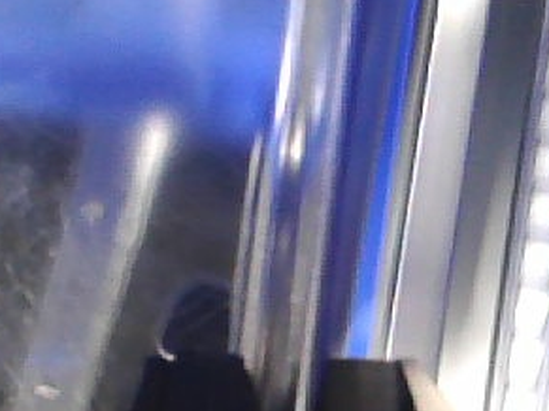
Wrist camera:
**Question:** How far does the spot at pixel (14,406) lie from the point of view of this shot, in mm? Roughly is fine. Leave out the unit.
**Answer:** 265

**Question:** Please report the distance between the lens and the spot at pixel (310,66). I need it in mm. Roughly is fine. Leave out the unit.
**Answer:** 271

**Question:** Does the spot at pixel (272,191) appear deeper in the image than the spot at pixel (308,372)? (yes/no)
**Answer:** Yes

**Question:** Camera distance of the spot at pixel (127,146), in mm? Roughly is fine. Leave out the unit.
**Answer:** 274

**Question:** Which sits further from the lens, the spot at pixel (253,394) or the spot at pixel (10,374)?
**Answer:** spot at pixel (10,374)

**Question:** In the actual world, the spot at pixel (272,191) is how far from the spot at pixel (127,146), in mm? Roughly is fine. Leave out the unit.
**Answer:** 46

